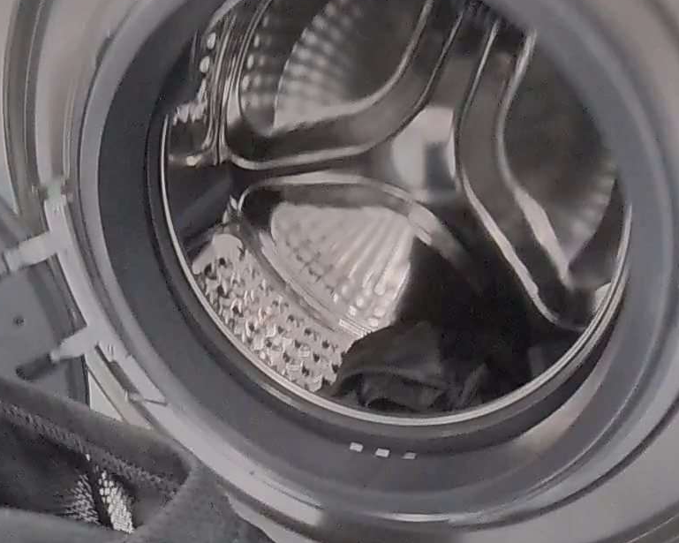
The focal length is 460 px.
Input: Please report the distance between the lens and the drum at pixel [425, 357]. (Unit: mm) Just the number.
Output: 413
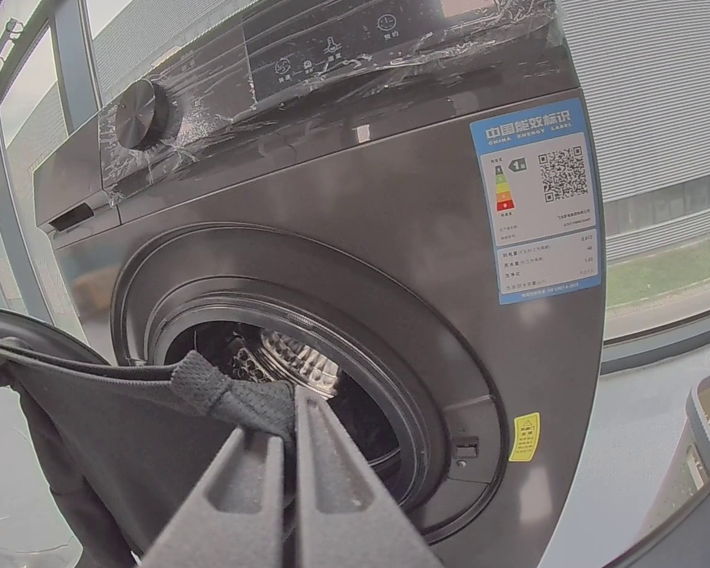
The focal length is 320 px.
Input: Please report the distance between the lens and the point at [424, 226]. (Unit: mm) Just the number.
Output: 190
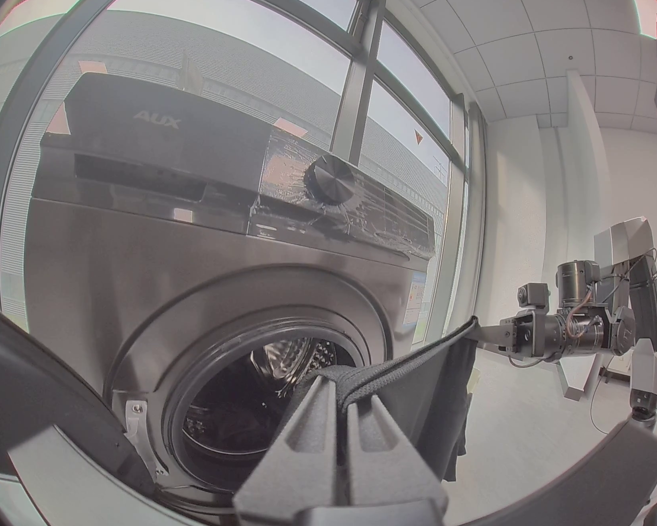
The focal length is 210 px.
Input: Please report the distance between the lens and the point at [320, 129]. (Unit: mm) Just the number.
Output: 1000
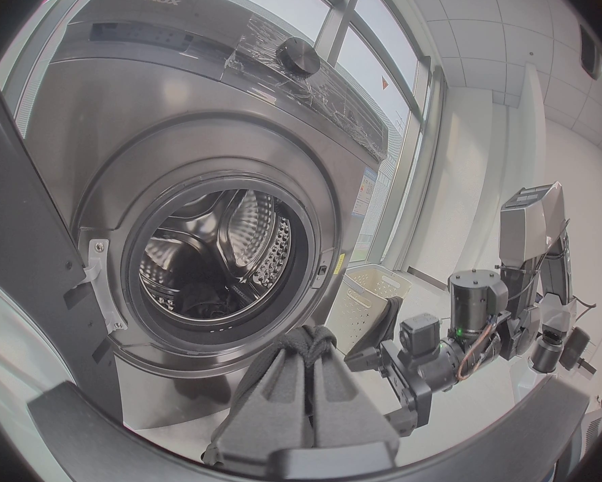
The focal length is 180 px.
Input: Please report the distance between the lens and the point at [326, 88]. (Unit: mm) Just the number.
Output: 210
